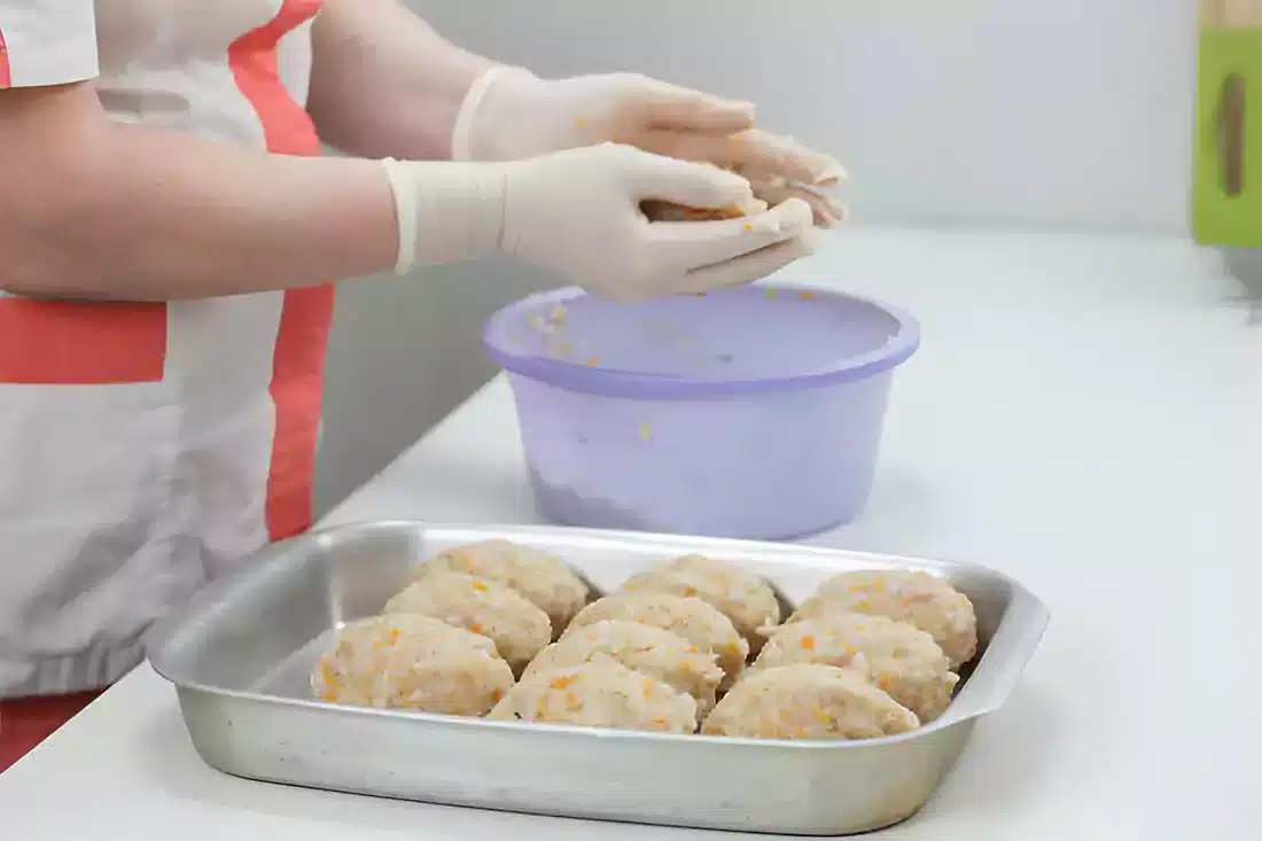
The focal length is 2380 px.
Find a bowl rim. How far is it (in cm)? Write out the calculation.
Pixel: (679, 383)
Edges: (493, 360), (913, 352)
Size in pixels = sqrt((913 - 493)^2 + (360 - 352)^2) = 420 px
Actual size ≈ 23.1 cm
Distance = focal length * actual size / size in pixels = 2380 * 23.1 / 420 = 130.9 cm
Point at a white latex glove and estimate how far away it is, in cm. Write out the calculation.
Pixel: (594, 218)
Edges: (398, 203), (810, 246)
Size in pixels = sqrt((810 - 398)^2 + (246 - 203)^2) = 414 px
Actual size ≈ 22.8 cm
Distance = focal length * actual size / size in pixels = 2380 * 22.8 / 414 = 131.1 cm
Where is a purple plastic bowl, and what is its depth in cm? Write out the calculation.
Pixel: (703, 406)
Edges: (517, 406), (885, 406)
Size in pixels = 885 - 517 = 368 px
Actual size ≈ 20.5 cm
Distance = focal length * actual size / size in pixels = 2380 * 20.5 / 368 = 132.6 cm
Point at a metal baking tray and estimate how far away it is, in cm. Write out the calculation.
Pixel: (551, 762)
Edges: (153, 661), (992, 711)
Size in pixels = sqrt((992 - 153)^2 + (711 - 661)^2) = 840 px
Actual size ≈ 36.9 cm
Distance = focal length * actual size / size in pixels = 2380 * 36.9 / 840 = 104.5 cm
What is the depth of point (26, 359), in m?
1.277
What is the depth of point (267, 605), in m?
1.185
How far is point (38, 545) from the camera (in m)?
1.300
